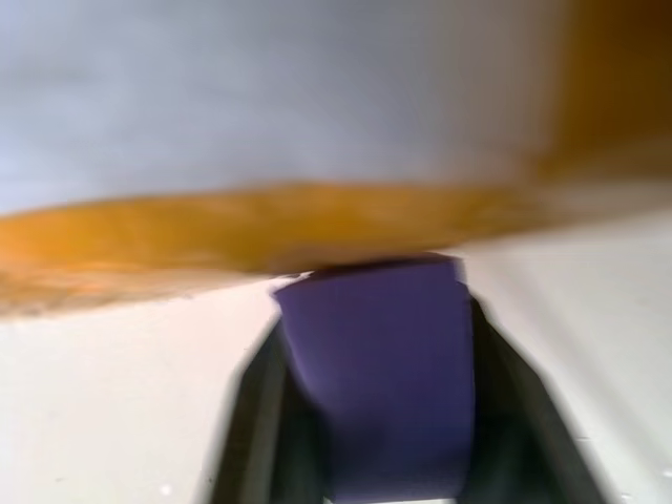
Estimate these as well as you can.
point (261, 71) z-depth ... 91 mm
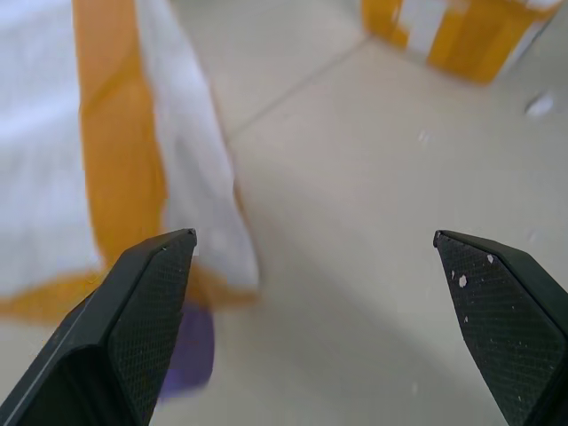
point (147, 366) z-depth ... 69 mm
